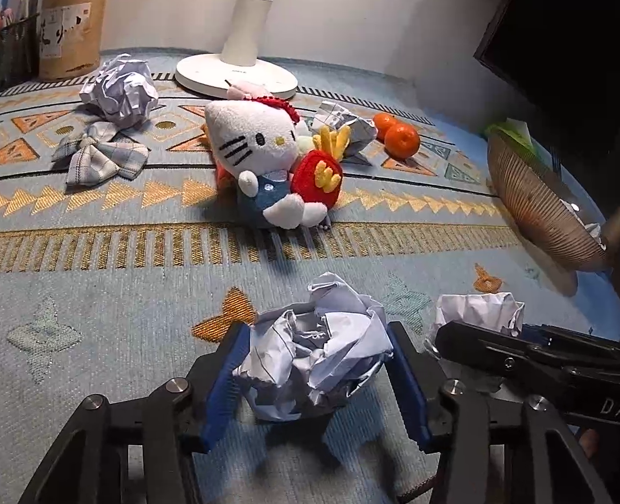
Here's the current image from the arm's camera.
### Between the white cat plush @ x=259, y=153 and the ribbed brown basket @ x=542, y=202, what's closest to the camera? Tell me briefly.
The white cat plush is closer.

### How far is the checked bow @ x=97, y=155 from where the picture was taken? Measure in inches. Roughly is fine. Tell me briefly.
I'd estimate 6 inches.

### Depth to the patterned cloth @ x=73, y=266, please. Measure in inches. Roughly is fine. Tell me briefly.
It's 5 inches away.

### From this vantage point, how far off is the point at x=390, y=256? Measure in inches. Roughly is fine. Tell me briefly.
Approximately 8 inches.

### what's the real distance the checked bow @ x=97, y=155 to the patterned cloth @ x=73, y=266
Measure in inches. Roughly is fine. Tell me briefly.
My estimate is 3 inches.

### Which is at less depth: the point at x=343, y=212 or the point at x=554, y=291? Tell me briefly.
That would be the point at x=343, y=212.

